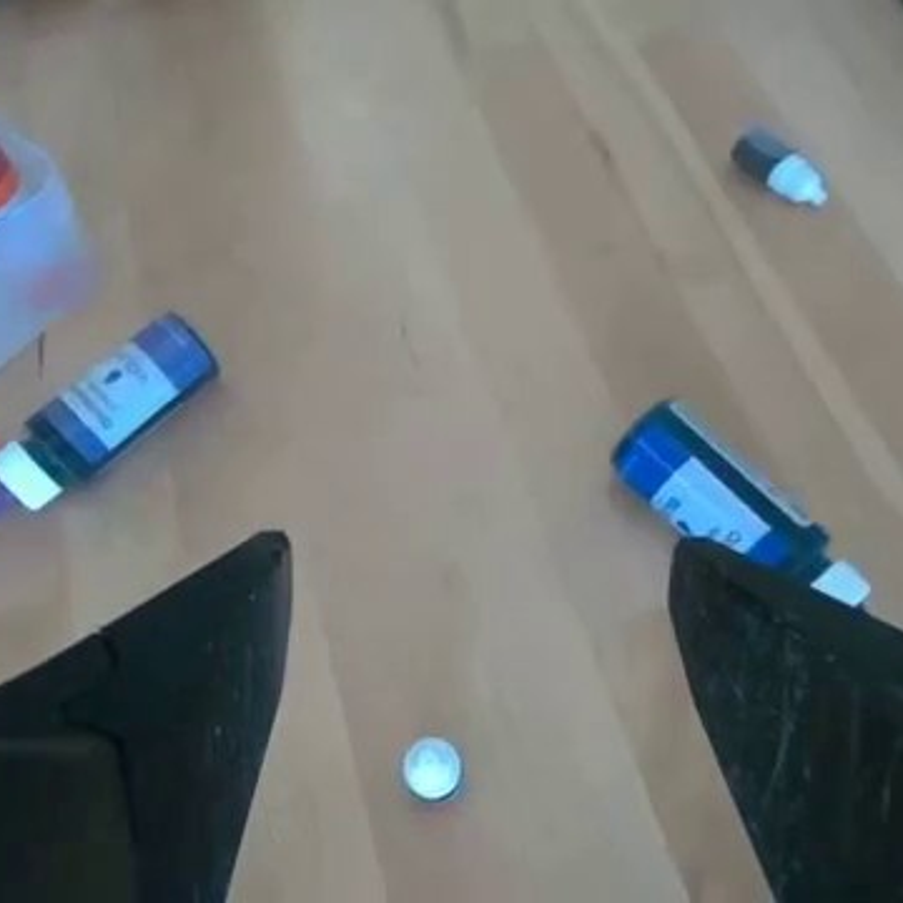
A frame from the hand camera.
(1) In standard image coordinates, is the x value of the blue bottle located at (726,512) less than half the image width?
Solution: No
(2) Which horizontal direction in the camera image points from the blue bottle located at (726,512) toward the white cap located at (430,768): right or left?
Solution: Left
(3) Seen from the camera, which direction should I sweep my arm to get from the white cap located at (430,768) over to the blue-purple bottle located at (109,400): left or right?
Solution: Left
